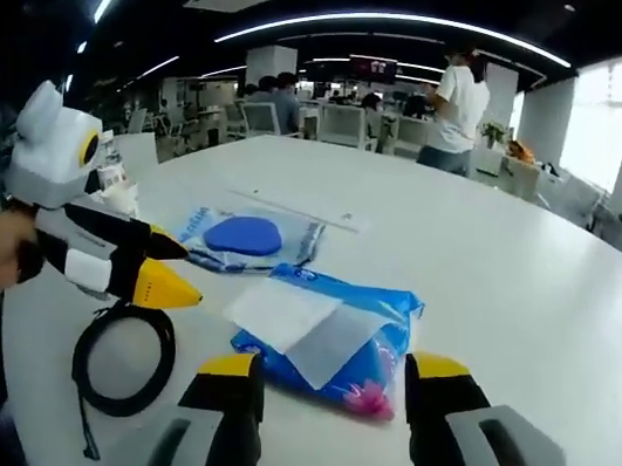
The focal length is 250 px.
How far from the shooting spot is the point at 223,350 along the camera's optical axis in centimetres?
19.6

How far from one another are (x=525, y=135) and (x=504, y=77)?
4.174 ft

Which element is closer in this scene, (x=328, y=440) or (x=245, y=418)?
(x=245, y=418)

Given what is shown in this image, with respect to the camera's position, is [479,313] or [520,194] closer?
[479,313]

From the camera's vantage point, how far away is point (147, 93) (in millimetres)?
4056

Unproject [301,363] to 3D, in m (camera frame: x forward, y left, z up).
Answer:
(0.147, 0.007, -0.086)

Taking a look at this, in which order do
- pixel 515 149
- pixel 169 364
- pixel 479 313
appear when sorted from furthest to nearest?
pixel 515 149, pixel 479 313, pixel 169 364

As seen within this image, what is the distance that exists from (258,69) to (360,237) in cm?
573.6

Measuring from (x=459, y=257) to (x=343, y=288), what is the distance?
25.3 centimetres

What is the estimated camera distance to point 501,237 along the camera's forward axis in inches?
15.56

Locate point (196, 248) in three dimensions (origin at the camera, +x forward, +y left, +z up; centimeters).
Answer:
(30.2, 15.2, -1.9)

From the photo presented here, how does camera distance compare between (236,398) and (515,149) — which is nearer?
(236,398)

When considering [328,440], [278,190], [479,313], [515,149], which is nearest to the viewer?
[328,440]

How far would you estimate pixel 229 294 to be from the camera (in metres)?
0.255

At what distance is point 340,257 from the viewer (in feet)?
1.060

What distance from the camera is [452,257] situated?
330mm

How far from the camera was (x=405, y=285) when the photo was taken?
27.8cm

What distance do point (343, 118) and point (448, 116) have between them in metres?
1.355

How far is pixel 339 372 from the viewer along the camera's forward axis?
0.142 m

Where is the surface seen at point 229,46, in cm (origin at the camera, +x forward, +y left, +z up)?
(419.2, 192.2, 423.4)

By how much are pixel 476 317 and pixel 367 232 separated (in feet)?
0.680

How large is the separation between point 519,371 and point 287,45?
617.5cm

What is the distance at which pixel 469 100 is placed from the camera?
3.499 feet
